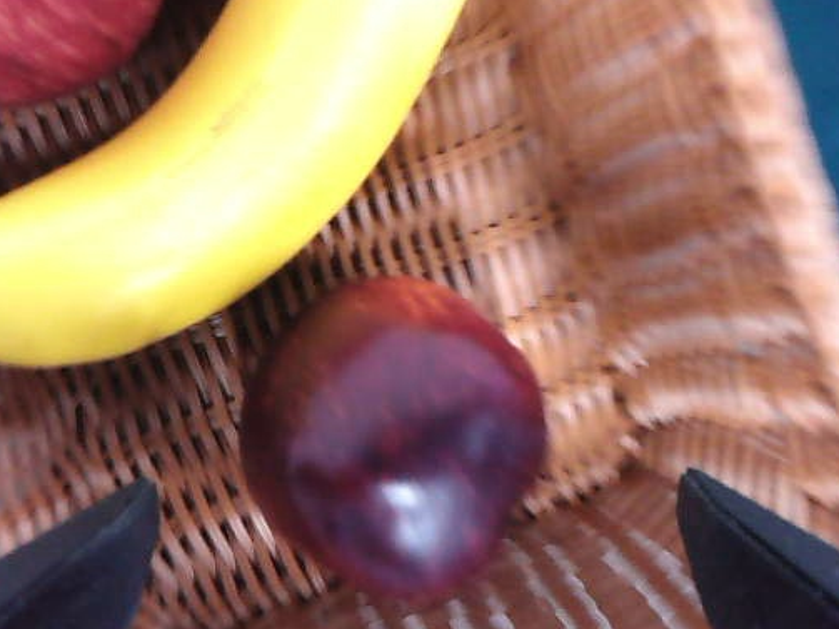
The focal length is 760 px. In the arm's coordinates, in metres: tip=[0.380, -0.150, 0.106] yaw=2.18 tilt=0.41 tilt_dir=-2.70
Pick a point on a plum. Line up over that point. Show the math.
Plum: pixel (397, 437)
Spot straight below the gripper: (423, 486)
Offset right in the image ~ -0.004 m
Offset up in the image ~ 0.008 m
Image right, in the arm's axes = (cos(yaw), sin(yaw)) = (cos(2.18), sin(2.18)) = (-0.572, 0.820)
Image up, in the arm's axes = (-sin(yaw), cos(yaw)) = (-0.820, -0.572)
Move = offset right * image right + offset up * image up = -0.004 * (-0.572, 0.820) + 0.008 * (-0.820, -0.572) = (-0.004, -0.008) m
Target = tip + move = (0.380, -0.150) + (-0.004, -0.008) = (0.376, -0.158) m
Distance to move = sqrt((-0.004)**2 + (-0.008)**2) = 0.009 m
Lined up before the move (within 0.02 m)? 0.009 < 0.02, so yes
